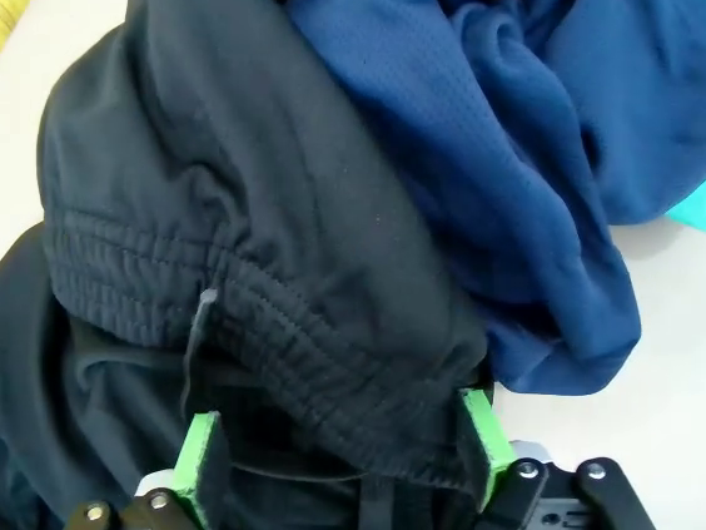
| the black garment at (200, 123) → the navy garment at (512, 162) length (centimetres) | 8 |
| the black garment at (200, 123) vs pixel (667, 258) nearer camera | black garment at (200, 123) |
| depth at pixel (581, 411) (centimetres) | 20 |
| pixel (661, 376) observed depth (centimetres) | 20 |
| measured depth of the navy garment at (512, 162) (centimetres) | 10 |
| pixel (183, 167) distance to camera (centimetres) | 11 |
| lens-to-pixel (423, 353) distance (centimetres) | 11 |
| measured distance pixel (667, 258) to pixel (495, 25) (centimetres) | 19 |
